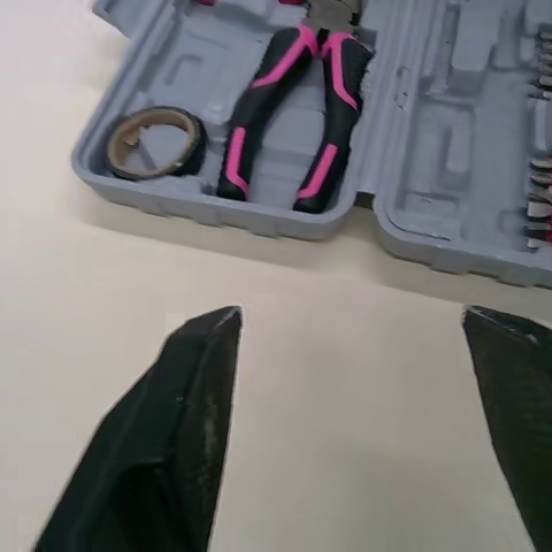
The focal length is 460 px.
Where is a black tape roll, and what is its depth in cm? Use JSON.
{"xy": [122, 143], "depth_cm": 20.0}
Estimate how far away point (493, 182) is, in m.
0.191
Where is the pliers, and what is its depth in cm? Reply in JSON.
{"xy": [329, 25], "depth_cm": 22.4}
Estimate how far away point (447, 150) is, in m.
0.197
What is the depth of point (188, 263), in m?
0.188
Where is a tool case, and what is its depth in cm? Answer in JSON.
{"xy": [449, 132], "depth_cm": 20.1}
